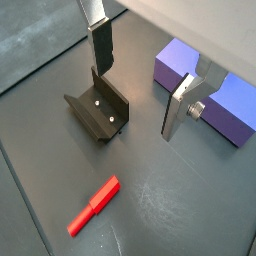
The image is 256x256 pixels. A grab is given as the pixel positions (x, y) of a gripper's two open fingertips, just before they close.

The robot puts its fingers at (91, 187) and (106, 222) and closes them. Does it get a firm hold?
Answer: Yes

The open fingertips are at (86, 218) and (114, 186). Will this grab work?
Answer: No

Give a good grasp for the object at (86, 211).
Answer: [[89, 195], [102, 219]]

